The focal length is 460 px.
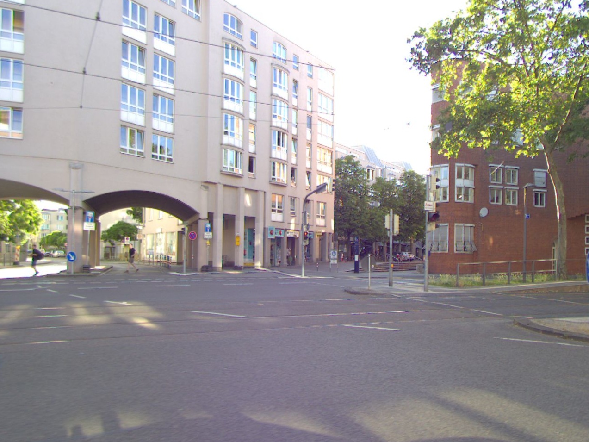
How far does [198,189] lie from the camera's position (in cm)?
3504

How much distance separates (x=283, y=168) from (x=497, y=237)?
19.9 metres

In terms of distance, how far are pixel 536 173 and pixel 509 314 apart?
35990mm

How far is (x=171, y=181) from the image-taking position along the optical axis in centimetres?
3317

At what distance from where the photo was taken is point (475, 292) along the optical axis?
16.1m

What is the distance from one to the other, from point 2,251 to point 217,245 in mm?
27805

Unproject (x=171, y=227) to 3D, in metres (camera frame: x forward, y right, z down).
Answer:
(50.61, -13.51, 0.65)

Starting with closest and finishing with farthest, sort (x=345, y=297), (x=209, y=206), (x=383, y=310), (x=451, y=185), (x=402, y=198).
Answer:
(x=383, y=310) < (x=345, y=297) < (x=209, y=206) < (x=451, y=185) < (x=402, y=198)

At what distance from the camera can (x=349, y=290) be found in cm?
1573

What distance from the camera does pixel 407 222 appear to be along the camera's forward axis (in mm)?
73765

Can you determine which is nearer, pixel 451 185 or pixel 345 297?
pixel 345 297

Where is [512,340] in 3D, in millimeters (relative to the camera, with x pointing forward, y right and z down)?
(7106, 3507, 1845)

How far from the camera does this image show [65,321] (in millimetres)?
8565

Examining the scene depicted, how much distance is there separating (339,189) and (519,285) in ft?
132

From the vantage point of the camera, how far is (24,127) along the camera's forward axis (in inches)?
1061

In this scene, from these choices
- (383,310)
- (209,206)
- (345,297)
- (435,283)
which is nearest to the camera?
(383,310)

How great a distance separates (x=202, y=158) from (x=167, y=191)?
4042 mm

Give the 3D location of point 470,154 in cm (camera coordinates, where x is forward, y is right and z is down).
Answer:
(3886, 1511, -543)

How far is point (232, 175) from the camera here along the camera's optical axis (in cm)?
3730

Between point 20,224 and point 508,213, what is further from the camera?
point 20,224

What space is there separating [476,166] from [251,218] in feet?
66.3

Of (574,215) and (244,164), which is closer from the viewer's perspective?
(244,164)

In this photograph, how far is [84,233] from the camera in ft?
102
